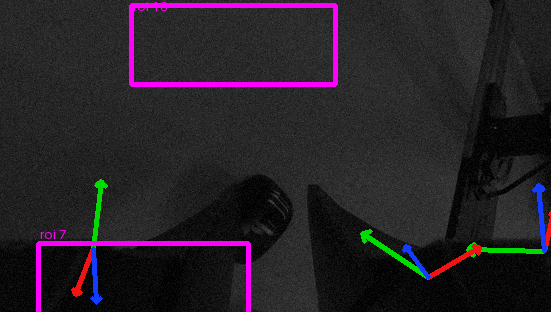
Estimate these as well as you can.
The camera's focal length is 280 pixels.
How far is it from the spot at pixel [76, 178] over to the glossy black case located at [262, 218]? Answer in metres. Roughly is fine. 0.10 metres
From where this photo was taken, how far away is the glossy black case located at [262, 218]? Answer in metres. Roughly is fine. 0.17 metres
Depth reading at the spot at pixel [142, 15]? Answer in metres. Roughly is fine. 0.16 metres
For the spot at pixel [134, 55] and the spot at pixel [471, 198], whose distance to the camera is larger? the spot at pixel [471, 198]
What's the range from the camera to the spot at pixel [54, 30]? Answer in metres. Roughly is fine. 0.13 metres
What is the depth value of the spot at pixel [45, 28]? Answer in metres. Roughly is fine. 0.13 metres
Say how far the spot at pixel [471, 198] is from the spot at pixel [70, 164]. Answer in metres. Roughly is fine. 0.48 metres
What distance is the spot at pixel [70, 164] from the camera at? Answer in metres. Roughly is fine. 0.13 metres
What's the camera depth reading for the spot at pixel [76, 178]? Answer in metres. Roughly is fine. 0.13 metres
